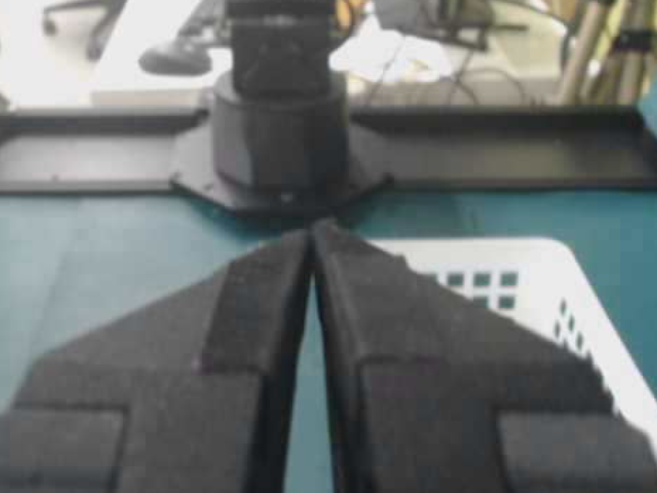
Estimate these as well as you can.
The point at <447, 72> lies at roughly 1.161 metres from the camera.
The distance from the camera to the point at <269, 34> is 0.736 metres.
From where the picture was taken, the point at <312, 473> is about 0.514 metres away.
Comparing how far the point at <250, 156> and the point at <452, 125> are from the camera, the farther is the point at <452, 125>.
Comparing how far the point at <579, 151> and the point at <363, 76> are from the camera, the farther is the point at <363, 76>.
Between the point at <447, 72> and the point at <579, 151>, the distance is 0.308 metres.
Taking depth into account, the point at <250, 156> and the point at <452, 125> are 0.261 metres apart.
